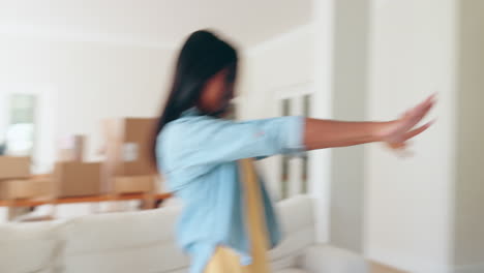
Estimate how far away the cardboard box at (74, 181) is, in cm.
273.4
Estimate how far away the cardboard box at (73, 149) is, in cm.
302.0
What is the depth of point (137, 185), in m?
2.75
